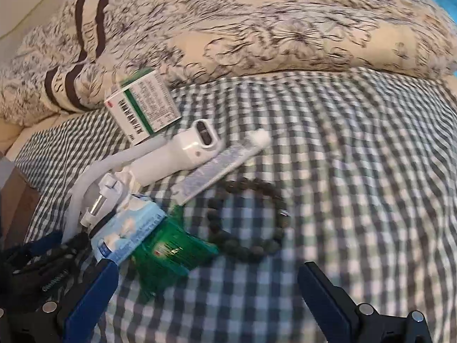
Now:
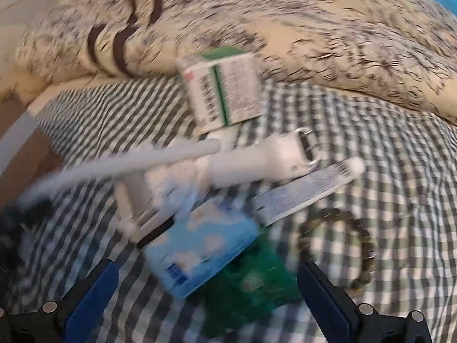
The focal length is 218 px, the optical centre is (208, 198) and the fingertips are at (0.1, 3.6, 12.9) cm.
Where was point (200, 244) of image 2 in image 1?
[120, 226]
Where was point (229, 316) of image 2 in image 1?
[152, 283]
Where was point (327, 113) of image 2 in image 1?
[241, 99]
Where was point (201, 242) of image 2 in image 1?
[121, 224]
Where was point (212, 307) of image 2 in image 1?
[142, 278]
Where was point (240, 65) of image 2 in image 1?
[148, 83]
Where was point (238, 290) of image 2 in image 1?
[153, 259]
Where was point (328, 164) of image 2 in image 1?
[237, 143]
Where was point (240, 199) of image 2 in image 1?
[163, 190]
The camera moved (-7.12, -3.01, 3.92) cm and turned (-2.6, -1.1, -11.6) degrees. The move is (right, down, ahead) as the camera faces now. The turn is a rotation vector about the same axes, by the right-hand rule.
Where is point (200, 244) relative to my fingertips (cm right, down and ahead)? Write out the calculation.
Same point in image 1: (120, 226)
Lens distortion: too large to triangulate
Depth: about 14.3 cm
Right of the camera = (x - centre x) * depth / focal length = (200 - 208) * 14.3 / 218 = -0.5 cm
Down from the camera = (y - centre y) * depth / focal length = (244 - 198) * 14.3 / 218 = 3.0 cm
Offset = (right, down, depth) - fingertips = (-0.5, 3.0, 14.3) - (0.1, 3.6, 12.9) = (-0.6, -0.6, 1.4) cm
Would the fingertips close on that exact spot? maybe
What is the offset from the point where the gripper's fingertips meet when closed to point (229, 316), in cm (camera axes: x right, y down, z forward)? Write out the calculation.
Same point in image 1: (152, 283)
Lens distortion: too large to triangulate
Depth: about 13.5 cm
Right of the camera: about 1.5 cm
Down from the camera: about 8.2 cm
Offset = (right, down, depth) - fingertips = (1.5, 8.2, 13.5) - (0.1, 3.6, 12.9) = (1.4, 4.6, 0.6) cm
Would the fingertips close on that exact spot? no
